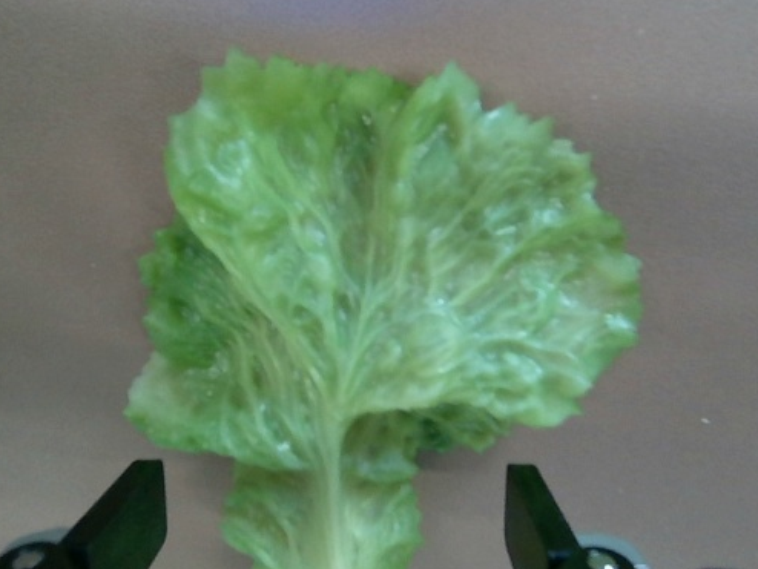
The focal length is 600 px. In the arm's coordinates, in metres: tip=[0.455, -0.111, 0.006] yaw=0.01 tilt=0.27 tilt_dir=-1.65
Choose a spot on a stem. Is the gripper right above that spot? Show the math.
Stem: pixel (339, 566)
Where the gripper would land: (340, 477)
Gap right in the image ≈ 0.001 m
Gap up in the image ≈ -0.011 m
Image right, in the arm's axes = (cos(yaw), sin(yaw)) = (cos(0.01), sin(0.01)) = (1.000, 0.010)
Image up, in the arm's axes = (-sin(yaw), cos(yaw)) = (-0.010, 1.000)
Move = gap right · image right + gap up · image up = 0.001 · (1.000, 0.010) + (-0.011) · (-0.010, 1.000) = (0.001, -0.011) m
New position = tip + move = (0.455, -0.111) + (0.001, -0.011) = (0.456, -0.122) m
Length of the move = √(0.001² + (-0.011)²) = 0.011 m
Lined up (within 0.02 m)? 0.011 < 0.02, so yes
